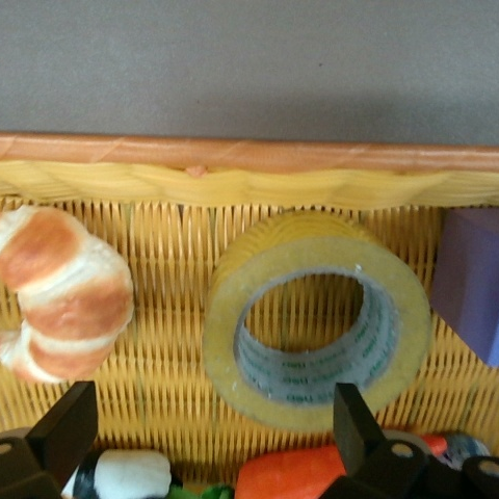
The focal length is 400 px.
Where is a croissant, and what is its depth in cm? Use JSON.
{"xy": [55, 286], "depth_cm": 18.5}
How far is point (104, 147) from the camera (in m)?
0.153
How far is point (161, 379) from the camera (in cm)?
26.1
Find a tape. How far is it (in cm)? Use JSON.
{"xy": [320, 236], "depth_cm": 17.8}
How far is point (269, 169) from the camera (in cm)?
16.3
